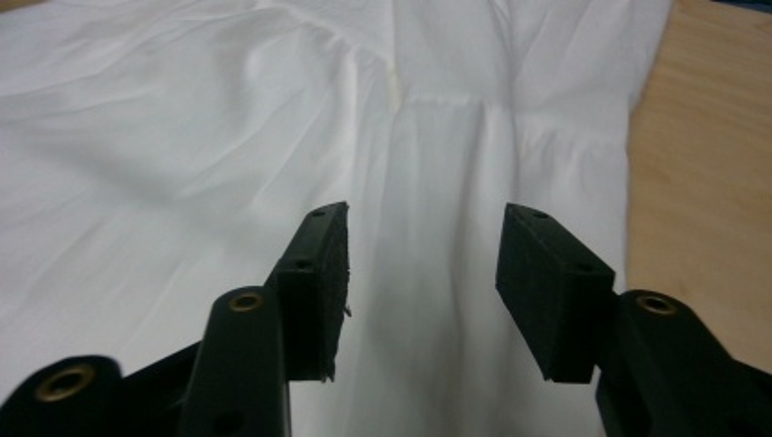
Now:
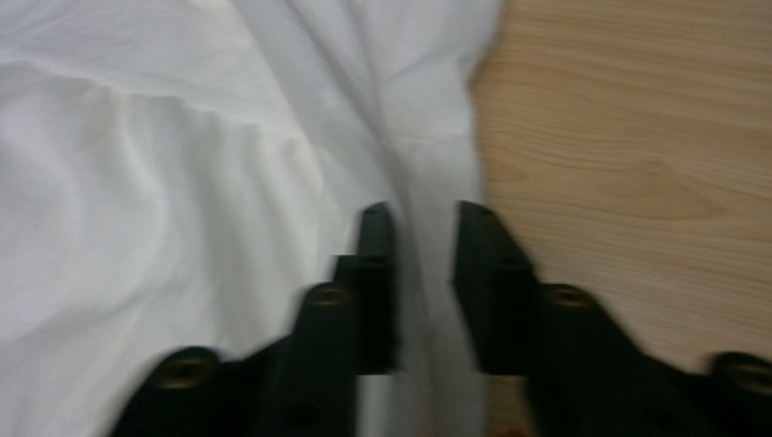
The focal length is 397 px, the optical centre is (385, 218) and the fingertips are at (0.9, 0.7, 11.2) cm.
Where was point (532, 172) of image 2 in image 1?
[677, 176]
